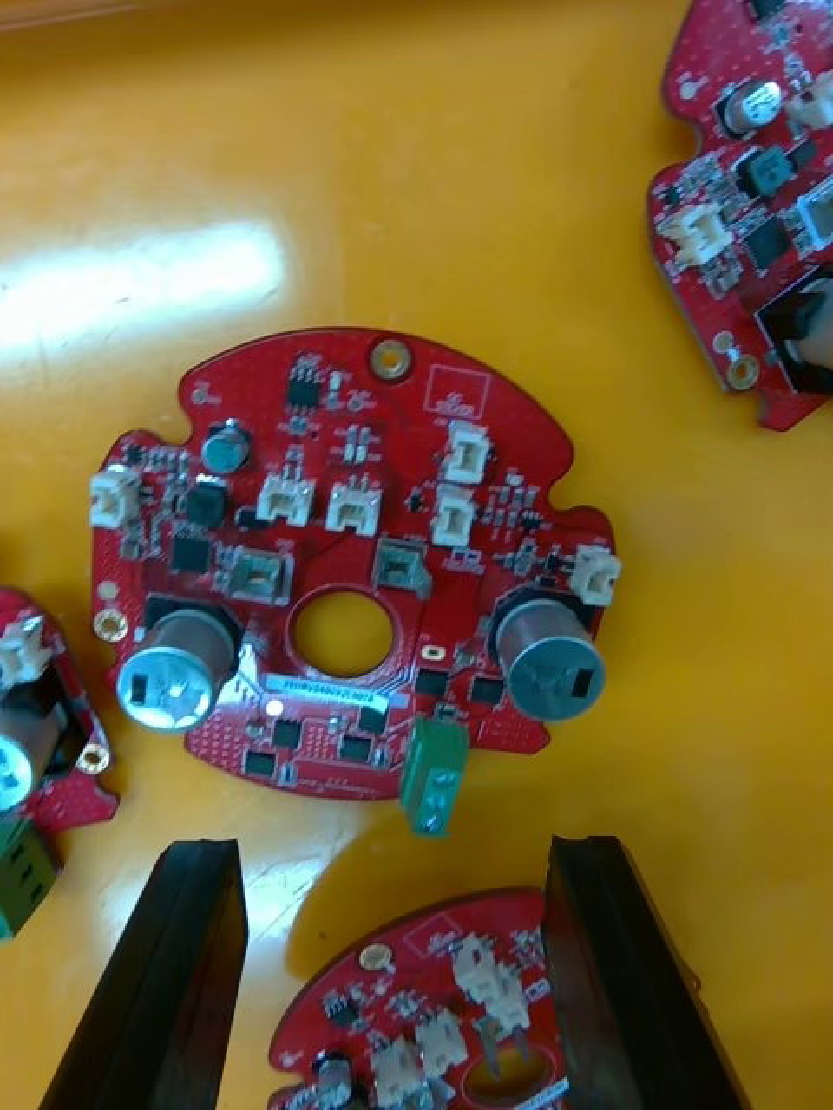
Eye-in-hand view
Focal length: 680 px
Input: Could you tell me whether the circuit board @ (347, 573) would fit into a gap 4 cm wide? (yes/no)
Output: no
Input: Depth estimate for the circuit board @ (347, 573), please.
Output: It's roughly 120 mm from the lens.
